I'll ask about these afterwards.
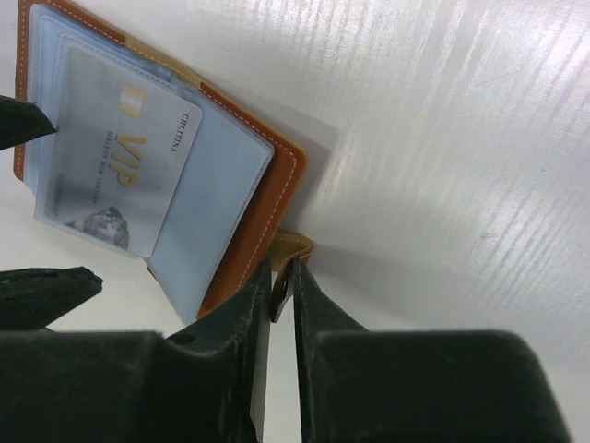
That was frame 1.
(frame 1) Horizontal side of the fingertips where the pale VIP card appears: left
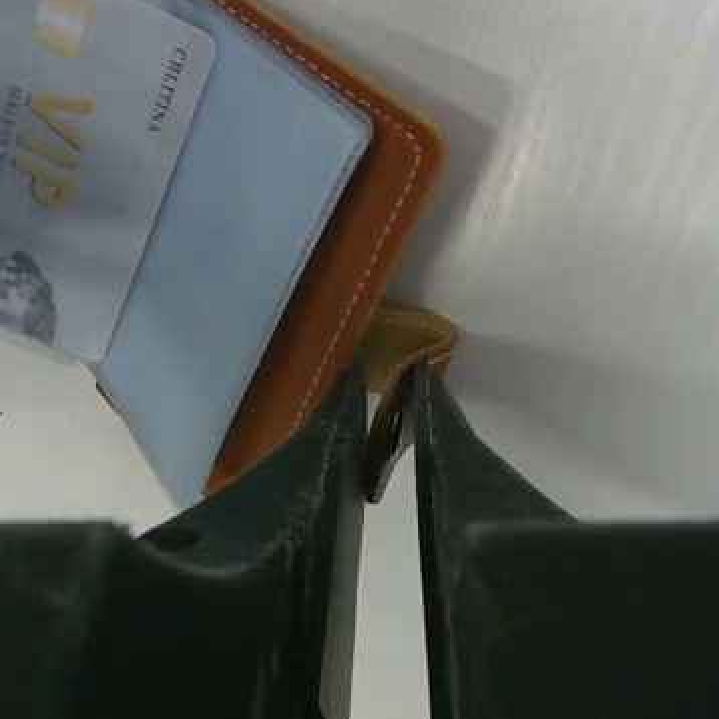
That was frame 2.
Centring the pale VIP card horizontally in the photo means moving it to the right.
